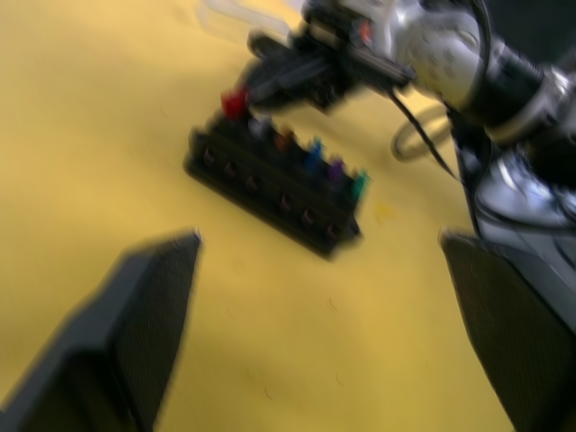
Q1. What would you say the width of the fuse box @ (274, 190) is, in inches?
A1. 1.8

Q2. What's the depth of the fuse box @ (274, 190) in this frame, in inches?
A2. 7.4

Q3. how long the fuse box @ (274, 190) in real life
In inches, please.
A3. 3.6

